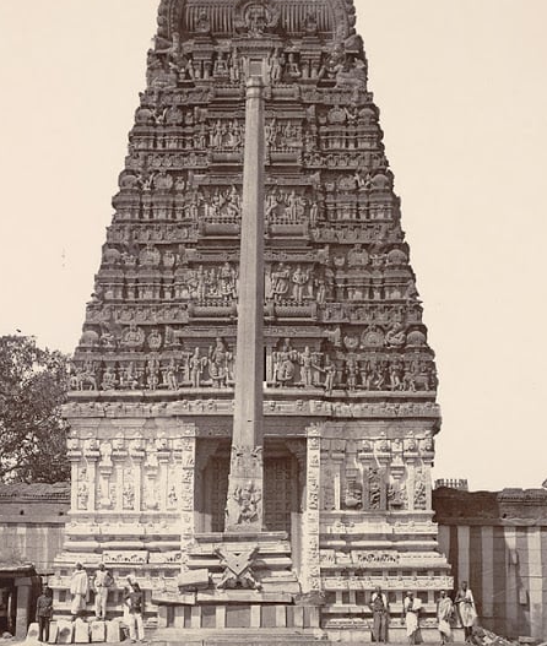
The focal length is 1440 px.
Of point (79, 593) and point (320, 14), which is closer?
point (79, 593)

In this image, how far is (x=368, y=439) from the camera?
39.1 m

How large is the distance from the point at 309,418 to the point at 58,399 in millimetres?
18245

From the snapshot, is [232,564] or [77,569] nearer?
[232,564]

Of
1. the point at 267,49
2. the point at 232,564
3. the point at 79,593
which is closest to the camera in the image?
the point at 232,564

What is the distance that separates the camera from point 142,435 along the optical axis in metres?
39.3

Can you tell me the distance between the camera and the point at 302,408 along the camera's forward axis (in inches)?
1519

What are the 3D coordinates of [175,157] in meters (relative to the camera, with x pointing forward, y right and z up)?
(42.02, -2.85, 4.85)

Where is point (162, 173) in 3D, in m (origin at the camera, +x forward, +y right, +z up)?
(41.86, -3.24, 4.36)

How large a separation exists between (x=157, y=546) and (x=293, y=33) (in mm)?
16360

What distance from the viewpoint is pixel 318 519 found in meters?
38.3

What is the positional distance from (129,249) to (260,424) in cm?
1300

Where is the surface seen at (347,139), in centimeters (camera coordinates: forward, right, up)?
(4225, 218, 541)

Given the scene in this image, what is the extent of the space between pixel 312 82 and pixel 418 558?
47.6ft

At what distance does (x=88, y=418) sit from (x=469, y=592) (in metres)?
11.2

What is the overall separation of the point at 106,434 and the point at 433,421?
893 centimetres

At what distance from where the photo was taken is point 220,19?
145ft

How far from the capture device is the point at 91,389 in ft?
130

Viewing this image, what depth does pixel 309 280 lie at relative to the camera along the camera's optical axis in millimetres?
40118

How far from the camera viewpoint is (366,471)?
1528 inches

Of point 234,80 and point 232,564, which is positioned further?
point 234,80

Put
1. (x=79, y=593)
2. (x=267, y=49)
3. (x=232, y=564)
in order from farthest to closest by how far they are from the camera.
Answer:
1. (x=267, y=49)
2. (x=79, y=593)
3. (x=232, y=564)

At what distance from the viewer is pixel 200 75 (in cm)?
4329
